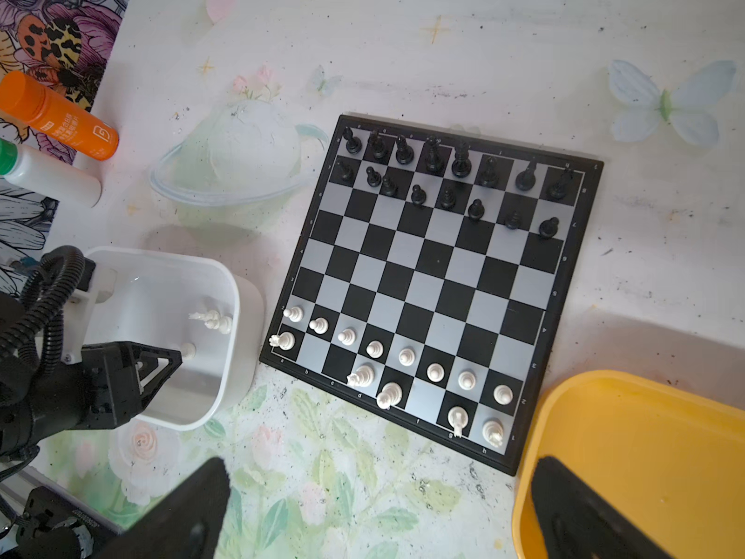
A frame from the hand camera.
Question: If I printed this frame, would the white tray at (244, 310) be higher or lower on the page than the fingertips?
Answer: higher

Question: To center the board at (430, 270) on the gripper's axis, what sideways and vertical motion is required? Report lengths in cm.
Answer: right 5.4 cm and down 3.7 cm

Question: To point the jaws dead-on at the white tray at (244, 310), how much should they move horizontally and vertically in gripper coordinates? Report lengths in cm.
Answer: left 13.8 cm and down 7.2 cm

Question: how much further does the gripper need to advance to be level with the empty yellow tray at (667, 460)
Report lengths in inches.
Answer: around 4.5 in

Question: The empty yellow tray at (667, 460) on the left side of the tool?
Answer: no

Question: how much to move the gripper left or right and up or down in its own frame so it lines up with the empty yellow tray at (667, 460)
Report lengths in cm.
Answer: right 24.5 cm and down 14.8 cm

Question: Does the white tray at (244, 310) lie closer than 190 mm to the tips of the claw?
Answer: no

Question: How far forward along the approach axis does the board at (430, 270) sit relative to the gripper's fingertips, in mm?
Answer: around 235 mm

